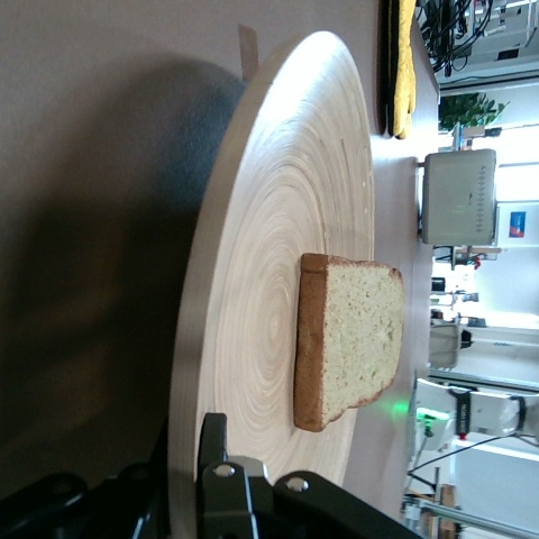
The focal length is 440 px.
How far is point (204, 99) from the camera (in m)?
0.207
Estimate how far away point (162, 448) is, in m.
0.131
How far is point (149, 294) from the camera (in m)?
0.177
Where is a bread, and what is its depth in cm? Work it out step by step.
Position in the image: (349, 325)
Endpoints: (344, 410), (354, 262)
Size in pixels = sqrt((354 - 344)^2 + (410 - 262)^2) = 148 px
Actual size ≈ 10.6 cm
Depth = focal length * actual size / size in pixels = 440 * 10.6 / 148 = 31.5 cm
